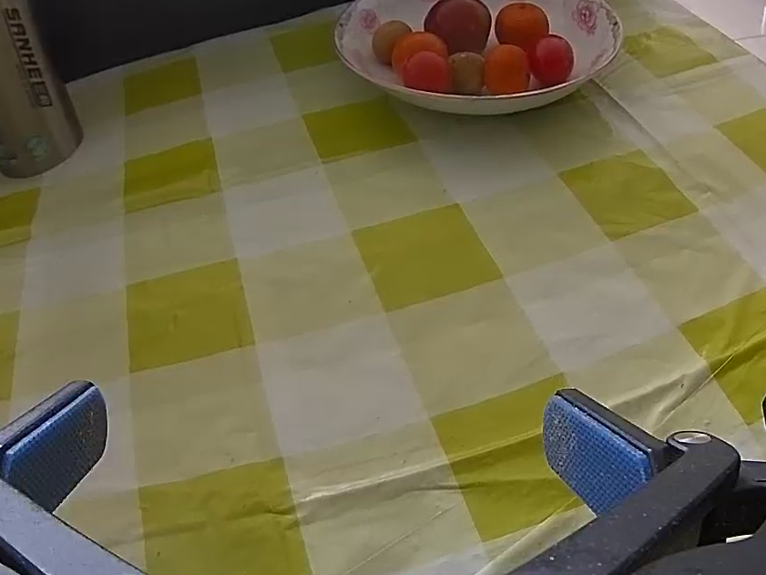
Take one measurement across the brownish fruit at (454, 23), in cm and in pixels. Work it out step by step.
Physical size ≈ 4.3 cm
Endpoints: (423, 23), (491, 23)
Size in pixels = 491 − 423 = 68 px
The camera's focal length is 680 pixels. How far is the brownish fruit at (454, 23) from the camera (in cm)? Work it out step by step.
Depth = focal length × physical size ÷ size in pixels = 680 × 4.3 ÷ 68 = 43.0 cm
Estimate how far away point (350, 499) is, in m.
0.229
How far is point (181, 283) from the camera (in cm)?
32.3
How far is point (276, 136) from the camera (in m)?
0.408
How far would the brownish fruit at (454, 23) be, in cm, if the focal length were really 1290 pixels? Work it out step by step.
Depth = focal length × physical size ÷ size in pixels = 1290 × 4.3 ÷ 68 = 81.6 cm
